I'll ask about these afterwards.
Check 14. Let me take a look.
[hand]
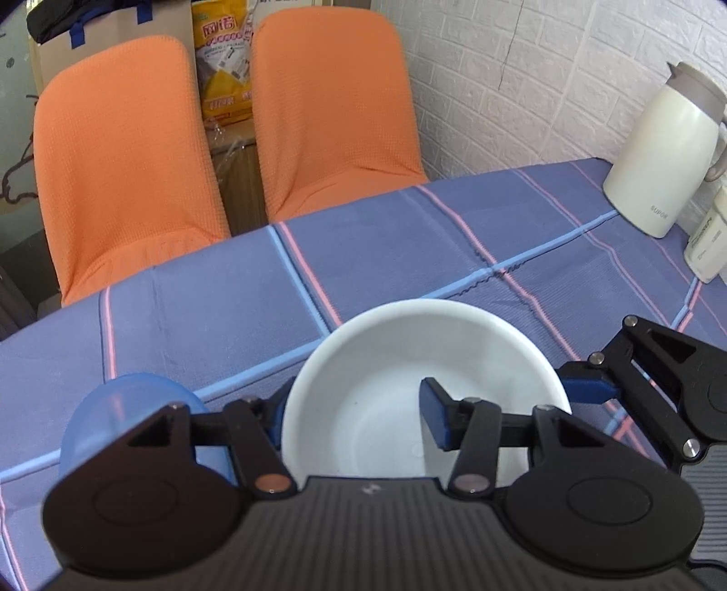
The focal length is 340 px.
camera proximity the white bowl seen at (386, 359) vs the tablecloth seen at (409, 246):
The white bowl
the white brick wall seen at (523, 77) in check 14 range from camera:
0.545 m
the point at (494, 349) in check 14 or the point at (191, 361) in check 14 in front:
The point at (494, 349) in check 14
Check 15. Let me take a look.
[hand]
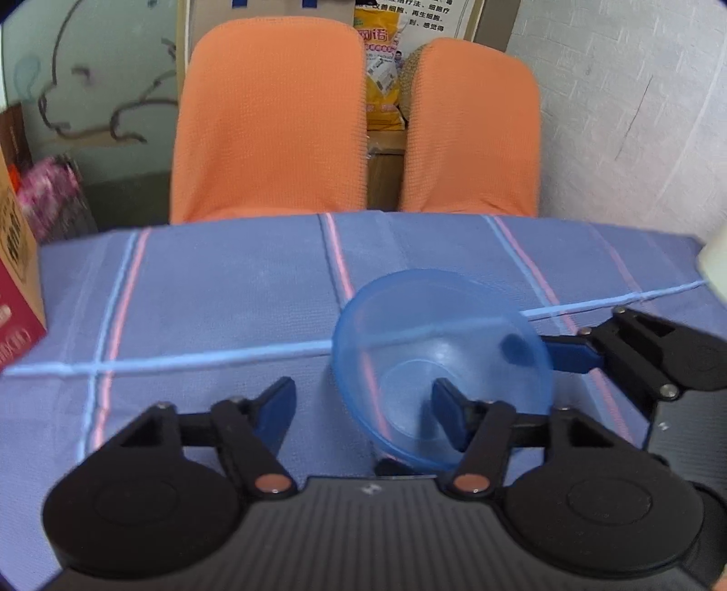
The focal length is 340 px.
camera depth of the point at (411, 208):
0.703 m
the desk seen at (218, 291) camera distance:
0.188 m
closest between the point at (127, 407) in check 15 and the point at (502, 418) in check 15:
The point at (502, 418) in check 15
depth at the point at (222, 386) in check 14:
0.180 m
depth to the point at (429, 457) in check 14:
0.142 m
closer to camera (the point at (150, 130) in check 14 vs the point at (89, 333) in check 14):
The point at (89, 333) in check 14
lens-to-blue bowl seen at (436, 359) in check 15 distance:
0.153 m
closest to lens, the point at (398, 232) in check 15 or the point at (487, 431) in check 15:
The point at (487, 431) in check 15
